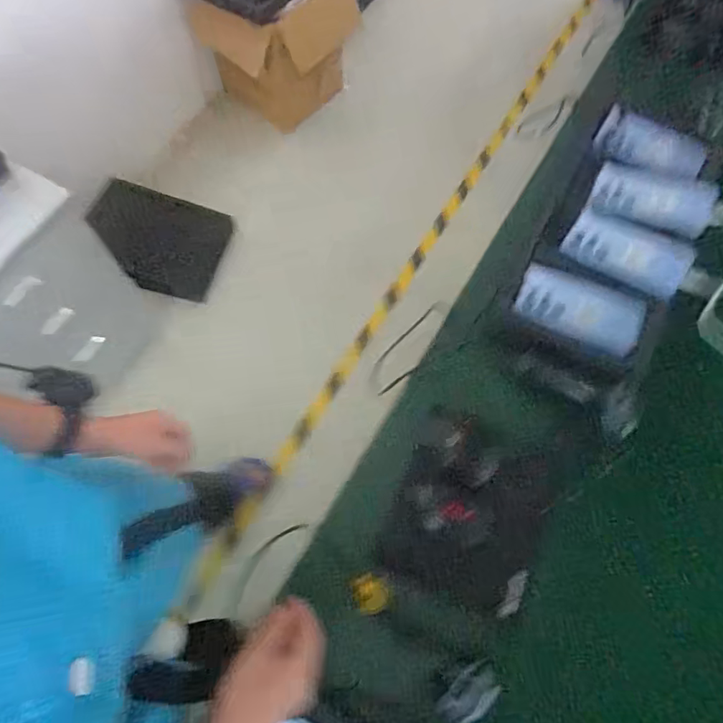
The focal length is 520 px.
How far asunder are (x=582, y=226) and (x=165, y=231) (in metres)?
1.193

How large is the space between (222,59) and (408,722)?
1.644 m

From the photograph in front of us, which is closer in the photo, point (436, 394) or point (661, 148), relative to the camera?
point (436, 394)

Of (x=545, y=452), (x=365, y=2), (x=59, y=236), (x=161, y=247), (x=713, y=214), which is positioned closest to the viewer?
(x=545, y=452)

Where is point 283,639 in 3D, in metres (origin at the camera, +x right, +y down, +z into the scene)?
(-0.073, 0.264, 0.494)

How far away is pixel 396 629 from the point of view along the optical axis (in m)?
0.609

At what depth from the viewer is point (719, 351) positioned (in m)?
0.648

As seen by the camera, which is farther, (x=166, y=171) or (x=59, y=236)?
(x=166, y=171)

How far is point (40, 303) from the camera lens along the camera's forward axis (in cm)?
106.1

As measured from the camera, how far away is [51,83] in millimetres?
1018

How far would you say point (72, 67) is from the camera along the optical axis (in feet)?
3.396

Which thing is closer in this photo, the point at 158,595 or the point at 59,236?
the point at 158,595

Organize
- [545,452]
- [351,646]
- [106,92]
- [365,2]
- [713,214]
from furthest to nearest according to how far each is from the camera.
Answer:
[365,2], [106,92], [713,214], [545,452], [351,646]

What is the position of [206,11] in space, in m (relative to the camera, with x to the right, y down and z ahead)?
(-0.390, -0.888, 1.320)

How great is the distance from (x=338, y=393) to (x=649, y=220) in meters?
0.865

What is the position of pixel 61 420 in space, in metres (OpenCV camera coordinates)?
(-0.305, 0.061, 0.530)

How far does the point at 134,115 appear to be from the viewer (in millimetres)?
1352

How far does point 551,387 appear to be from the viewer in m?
0.709

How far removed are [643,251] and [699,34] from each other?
585mm

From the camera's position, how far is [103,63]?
1.110m

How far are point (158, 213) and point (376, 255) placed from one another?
0.679 meters

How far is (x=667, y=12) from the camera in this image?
98.7cm

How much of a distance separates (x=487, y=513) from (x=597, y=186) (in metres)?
0.520
